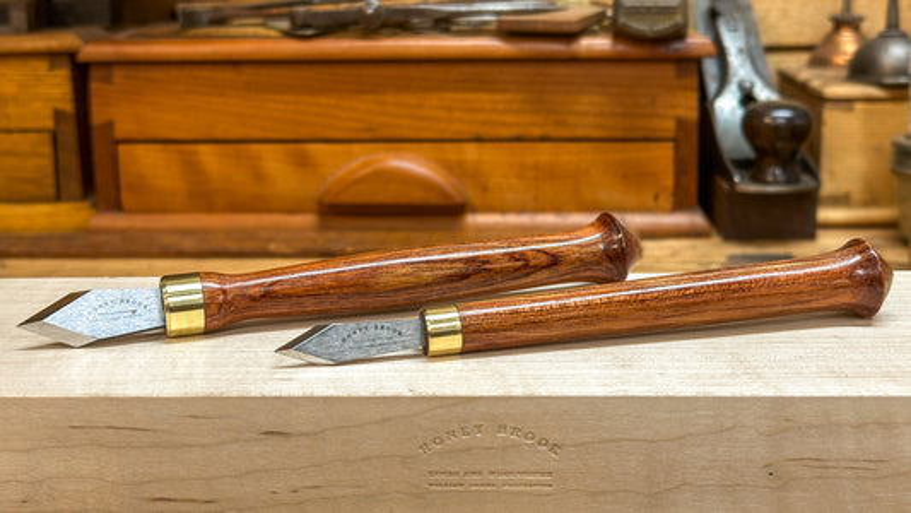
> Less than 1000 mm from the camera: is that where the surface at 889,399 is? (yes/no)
yes
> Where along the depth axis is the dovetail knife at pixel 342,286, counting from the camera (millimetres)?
Estimated at 633 mm.
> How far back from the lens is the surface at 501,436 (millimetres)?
The camera is 602 mm from the surface at 501,436.
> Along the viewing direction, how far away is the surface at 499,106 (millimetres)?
Depth: 894 mm.
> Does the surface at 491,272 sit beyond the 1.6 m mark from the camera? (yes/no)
no
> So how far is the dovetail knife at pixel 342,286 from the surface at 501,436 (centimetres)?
Approximately 7.9 cm.
